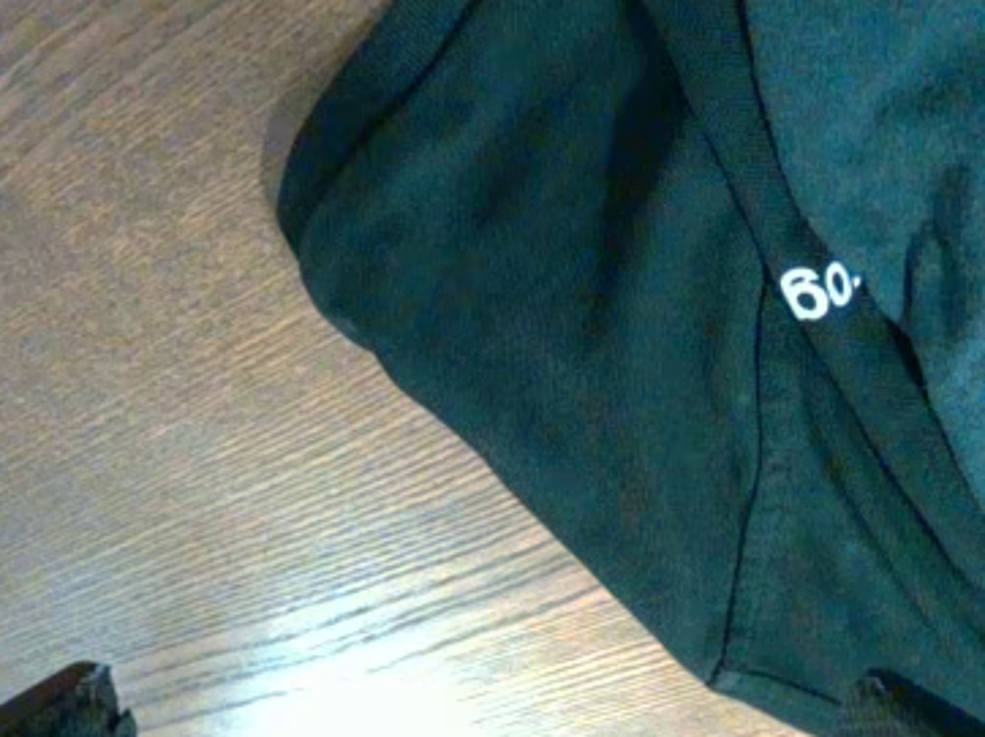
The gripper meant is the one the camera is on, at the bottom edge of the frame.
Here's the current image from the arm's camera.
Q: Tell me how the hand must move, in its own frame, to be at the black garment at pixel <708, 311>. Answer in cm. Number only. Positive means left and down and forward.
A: [-4.7, -0.9, 10.3]
